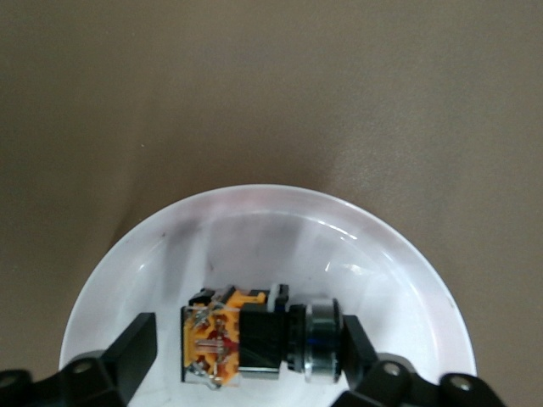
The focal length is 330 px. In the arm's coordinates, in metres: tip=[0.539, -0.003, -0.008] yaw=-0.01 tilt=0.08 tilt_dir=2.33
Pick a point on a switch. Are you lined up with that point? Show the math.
Switch: at (255, 340)
Where the gripper would land: (252, 324)
Offset right in the image ≈ 0.005 m
Offset up in the image ≈ 0.007 m, ignoring height (the point only appears below the landing spot because of the viewpoint)
Image right, in the arm's axes = (cos(yaw), sin(yaw)) = (cos(-0.01), sin(-0.01)) = (1.000, -0.010)
Image up, in the arm's axes = (-sin(yaw), cos(yaw)) = (0.010, 1.000)
Move = offset right × image right + offset up × image up = 0.005 × (1.000, -0.010) + 0.007 × (0.010, 1.000) = (0.005, 0.007) m
New position = tip + move = (0.539, -0.003) + (0.005, 0.007) = (0.544, 0.004) m
Distance to move = √(0.005² + 0.007²) = 0.009 m
Lined up (within 0.02 m)? 0.009 < 0.02, so yes
